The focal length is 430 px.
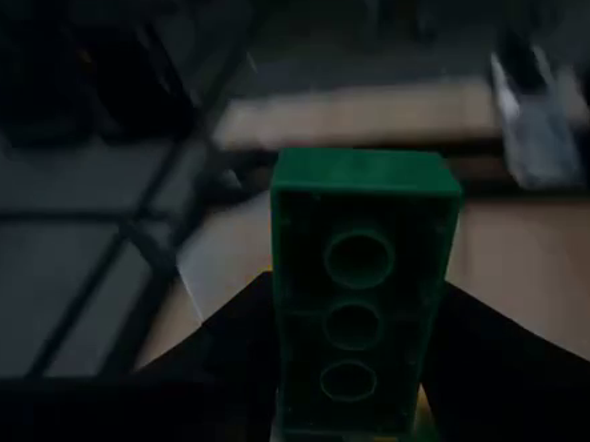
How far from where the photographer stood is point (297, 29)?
2.42 meters

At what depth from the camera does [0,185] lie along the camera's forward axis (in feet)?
7.68

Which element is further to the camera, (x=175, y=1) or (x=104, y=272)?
(x=175, y=1)

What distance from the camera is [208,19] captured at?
285.2 cm

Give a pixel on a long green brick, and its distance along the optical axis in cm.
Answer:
(364, 245), 7.5 cm

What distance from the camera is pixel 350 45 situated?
7.002 feet

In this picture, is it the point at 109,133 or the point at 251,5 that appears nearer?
the point at 109,133

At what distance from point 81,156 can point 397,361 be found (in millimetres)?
2517

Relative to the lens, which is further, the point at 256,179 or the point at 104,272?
the point at 104,272

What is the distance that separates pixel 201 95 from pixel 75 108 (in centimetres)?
70.9

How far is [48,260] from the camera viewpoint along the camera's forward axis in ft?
5.93

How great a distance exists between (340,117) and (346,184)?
39.9 cm

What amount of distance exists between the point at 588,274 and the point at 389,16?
7.448ft

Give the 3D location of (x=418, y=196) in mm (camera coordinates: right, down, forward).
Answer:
(20, -4, 67)

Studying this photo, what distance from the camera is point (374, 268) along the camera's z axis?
7.4 centimetres

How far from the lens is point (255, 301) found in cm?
8.8

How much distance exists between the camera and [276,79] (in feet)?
6.96

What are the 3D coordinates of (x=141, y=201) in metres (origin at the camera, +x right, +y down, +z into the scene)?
(-0.657, -0.083, 1.883)
